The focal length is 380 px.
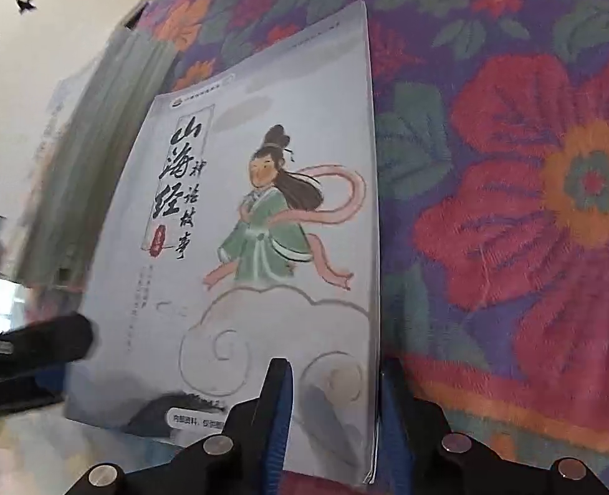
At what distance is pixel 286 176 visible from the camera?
0.168 m

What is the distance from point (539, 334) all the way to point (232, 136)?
17.2 centimetres

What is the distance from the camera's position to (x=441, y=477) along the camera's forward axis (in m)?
0.067

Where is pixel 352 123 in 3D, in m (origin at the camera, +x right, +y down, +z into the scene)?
(0.020, -0.054, 0.159)

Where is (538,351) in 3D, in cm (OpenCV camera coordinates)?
(6.7, 2.9, 9.3)

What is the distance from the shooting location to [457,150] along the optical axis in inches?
5.01

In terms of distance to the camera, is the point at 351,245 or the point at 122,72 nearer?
the point at 351,245

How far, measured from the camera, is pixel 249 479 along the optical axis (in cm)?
7.0

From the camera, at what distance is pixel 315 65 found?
187 mm

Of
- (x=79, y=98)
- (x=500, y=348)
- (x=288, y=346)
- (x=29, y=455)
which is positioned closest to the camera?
(x=500, y=348)

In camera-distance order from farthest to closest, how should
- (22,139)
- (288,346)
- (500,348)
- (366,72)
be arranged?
1. (22,139)
2. (366,72)
3. (288,346)
4. (500,348)

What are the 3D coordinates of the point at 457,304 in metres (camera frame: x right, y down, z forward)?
(0.047, 0.017, 0.112)

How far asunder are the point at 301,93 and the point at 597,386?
0.579 ft

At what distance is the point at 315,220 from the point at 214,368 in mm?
74

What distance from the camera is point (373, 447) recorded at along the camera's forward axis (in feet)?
0.364

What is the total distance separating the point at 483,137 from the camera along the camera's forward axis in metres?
0.123

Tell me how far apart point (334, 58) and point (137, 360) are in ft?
0.591

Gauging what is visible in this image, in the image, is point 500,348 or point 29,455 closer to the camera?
point 500,348

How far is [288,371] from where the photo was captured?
0.110 metres

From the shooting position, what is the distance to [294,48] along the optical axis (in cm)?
20.2

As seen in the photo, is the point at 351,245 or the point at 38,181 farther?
the point at 38,181

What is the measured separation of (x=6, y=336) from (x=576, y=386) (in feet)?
0.629

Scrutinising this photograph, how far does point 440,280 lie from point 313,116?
9.9 cm
